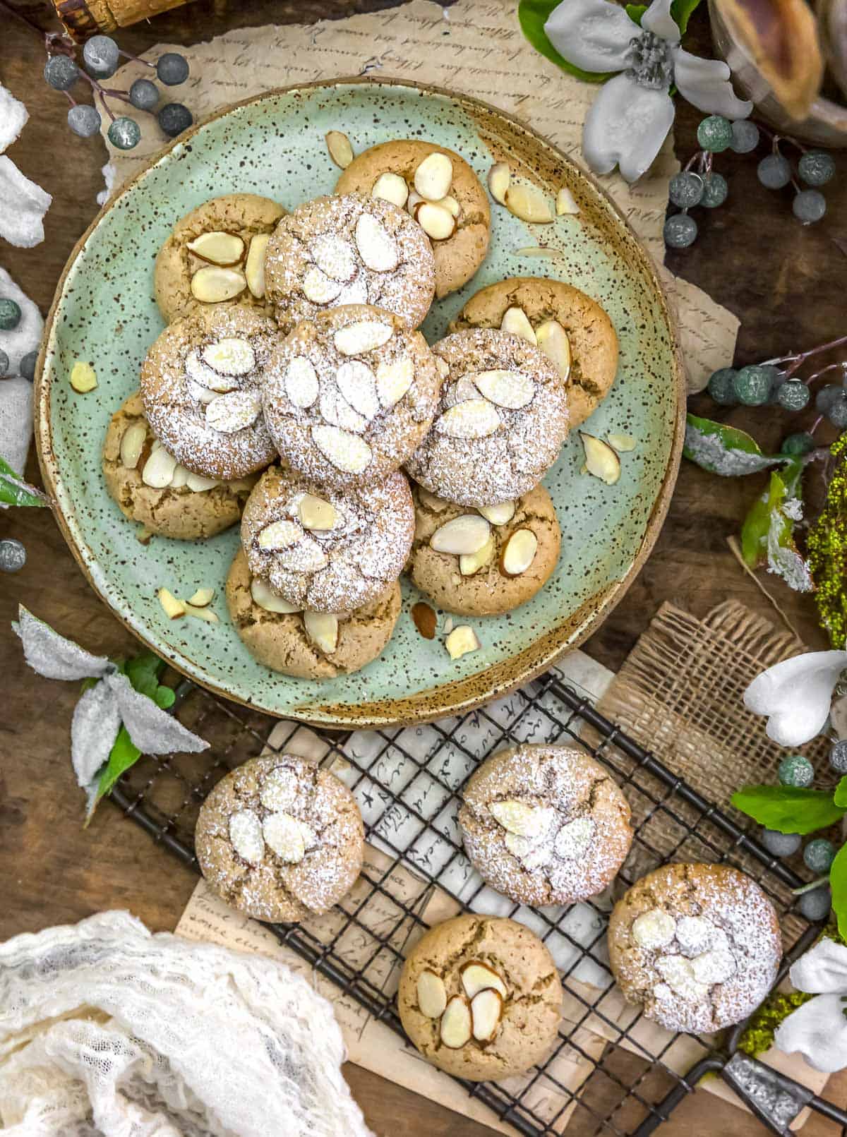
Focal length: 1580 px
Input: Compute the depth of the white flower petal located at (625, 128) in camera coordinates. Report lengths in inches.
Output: 24.2 inches
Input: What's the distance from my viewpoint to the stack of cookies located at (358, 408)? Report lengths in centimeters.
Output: 55.7 centimeters
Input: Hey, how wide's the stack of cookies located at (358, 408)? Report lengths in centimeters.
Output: 19.9 centimeters
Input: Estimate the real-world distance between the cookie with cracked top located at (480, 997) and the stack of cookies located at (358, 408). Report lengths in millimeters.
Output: 236 millimeters
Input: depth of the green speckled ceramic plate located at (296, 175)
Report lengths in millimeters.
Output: 620 millimeters
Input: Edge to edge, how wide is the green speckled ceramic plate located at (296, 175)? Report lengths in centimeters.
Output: 25.0 centimeters
